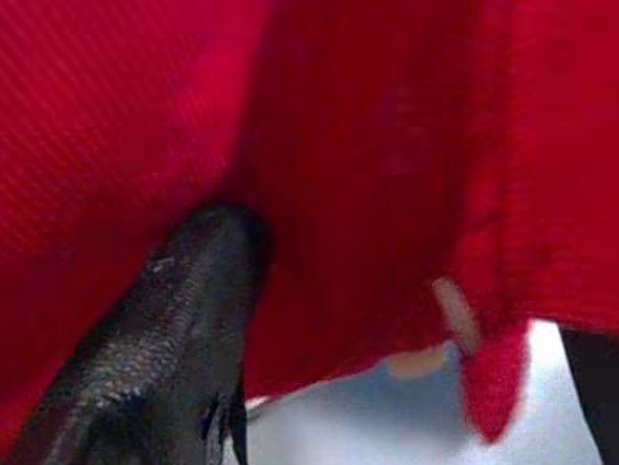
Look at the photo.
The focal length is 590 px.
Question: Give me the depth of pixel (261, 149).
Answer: Approximately 3.7 inches.

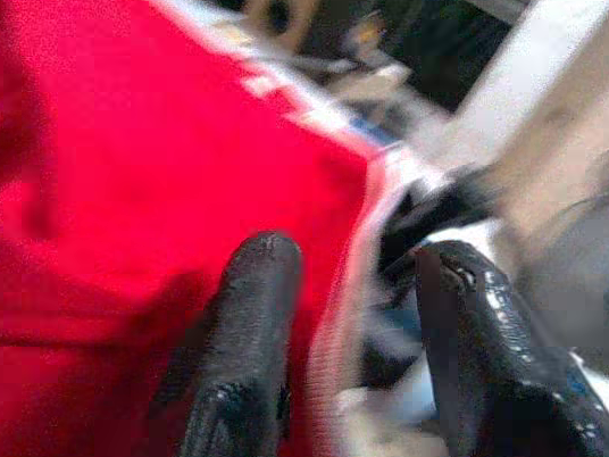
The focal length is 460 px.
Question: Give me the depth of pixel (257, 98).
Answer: Approximately 7.6 inches.

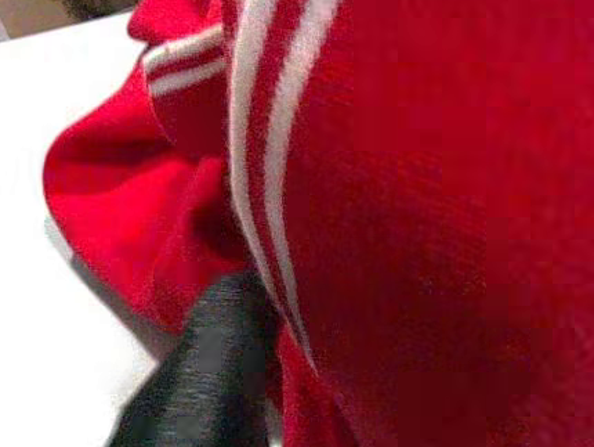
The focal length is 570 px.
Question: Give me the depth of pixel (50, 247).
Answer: Approximately 9.7 inches.

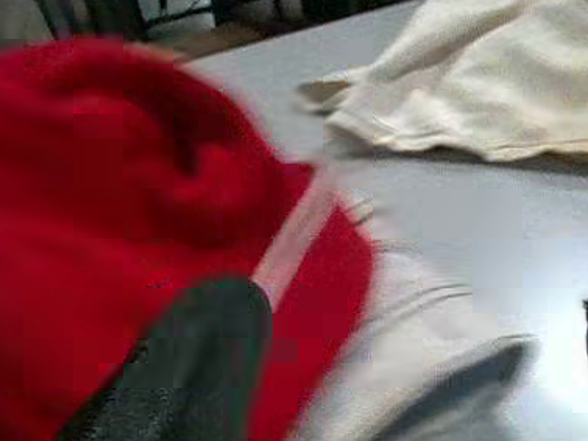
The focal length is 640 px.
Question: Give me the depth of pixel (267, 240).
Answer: Approximately 9.0 inches.

